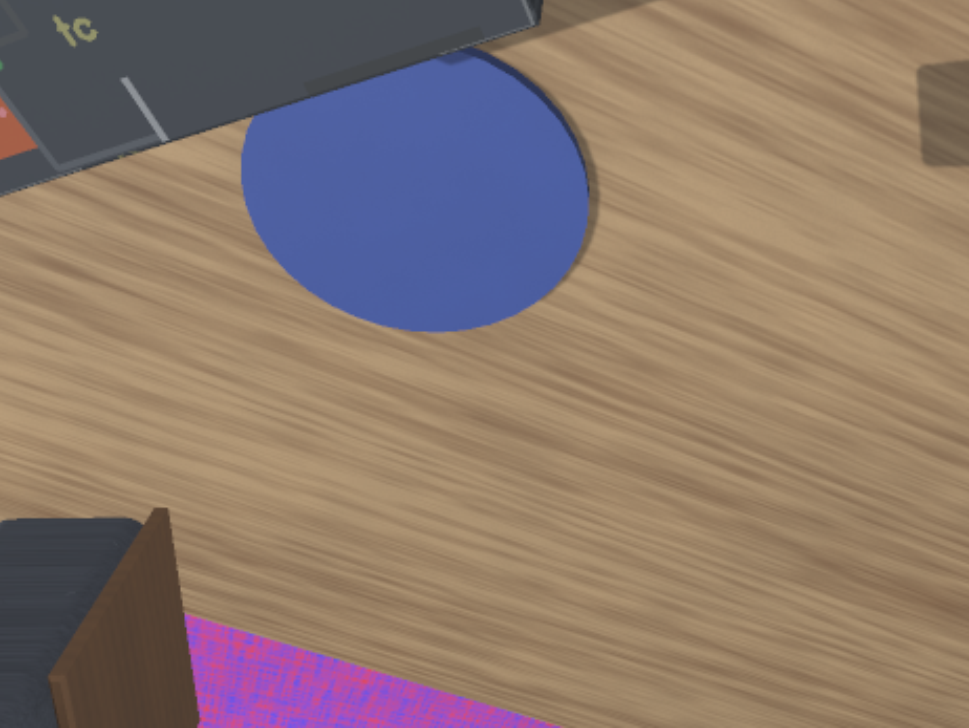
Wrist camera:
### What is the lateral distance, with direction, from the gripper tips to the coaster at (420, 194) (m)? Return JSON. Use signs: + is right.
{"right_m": -0.038}

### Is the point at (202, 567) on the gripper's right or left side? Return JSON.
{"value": "left"}

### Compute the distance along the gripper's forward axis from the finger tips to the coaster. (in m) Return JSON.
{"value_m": 0.185}

